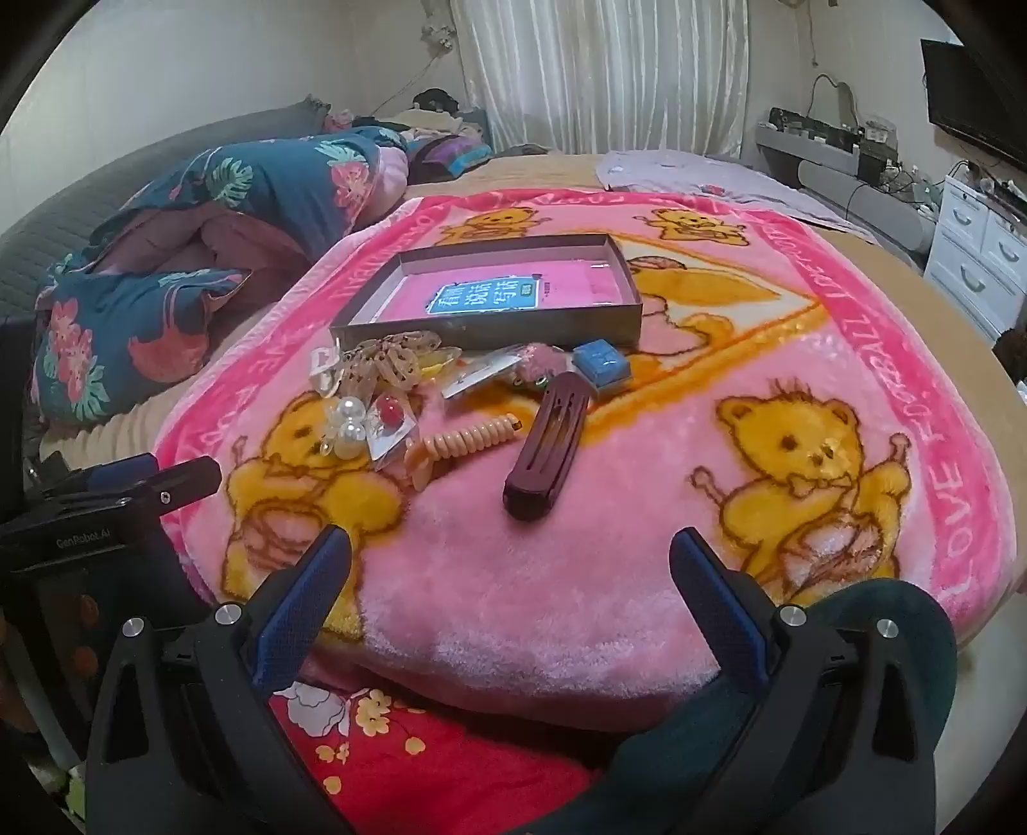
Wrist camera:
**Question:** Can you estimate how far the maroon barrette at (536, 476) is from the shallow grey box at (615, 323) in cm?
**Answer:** 17.6 cm.

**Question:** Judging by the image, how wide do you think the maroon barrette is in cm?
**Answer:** 3.2 cm.

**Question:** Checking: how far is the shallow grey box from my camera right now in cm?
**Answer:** 33.2 cm.

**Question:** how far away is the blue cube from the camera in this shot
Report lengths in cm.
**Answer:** 28.4 cm.

